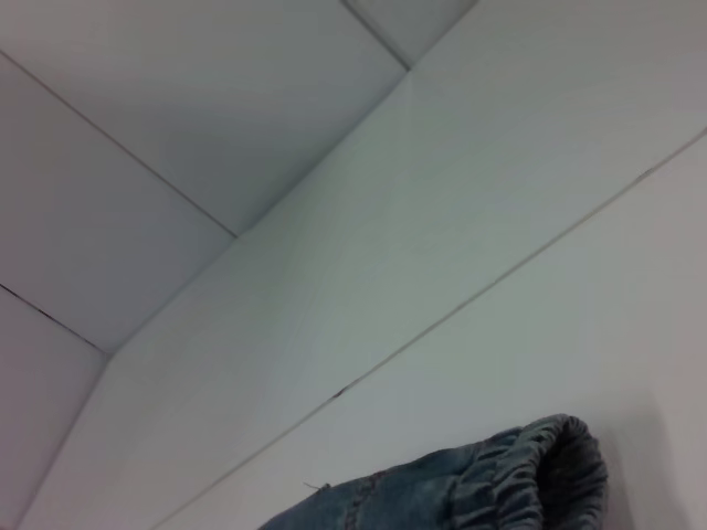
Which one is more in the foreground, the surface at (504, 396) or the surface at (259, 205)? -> surface at (504, 396)
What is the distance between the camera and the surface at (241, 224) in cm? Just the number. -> 104.0
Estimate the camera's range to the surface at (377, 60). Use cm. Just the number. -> 88.5
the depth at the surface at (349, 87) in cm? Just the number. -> 90.7
